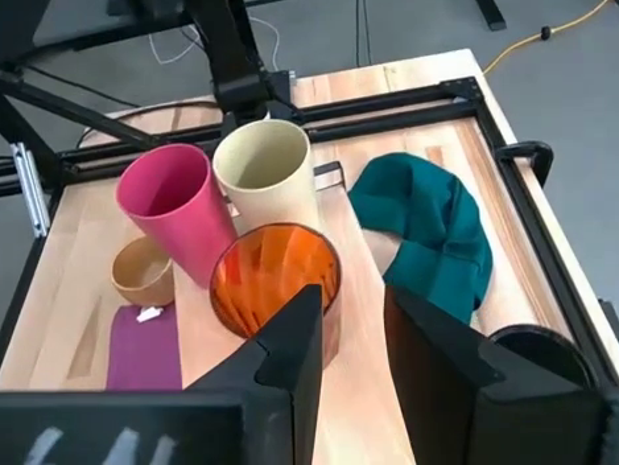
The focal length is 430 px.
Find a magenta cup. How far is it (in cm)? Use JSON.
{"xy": [172, 169], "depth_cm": 36.7}
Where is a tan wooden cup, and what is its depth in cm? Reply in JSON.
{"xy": [143, 275], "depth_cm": 59.4}
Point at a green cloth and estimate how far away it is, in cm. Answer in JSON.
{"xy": [412, 201], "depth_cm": 58.0}
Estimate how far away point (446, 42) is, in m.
2.238
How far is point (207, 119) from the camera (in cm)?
80.8
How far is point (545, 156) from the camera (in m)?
0.614
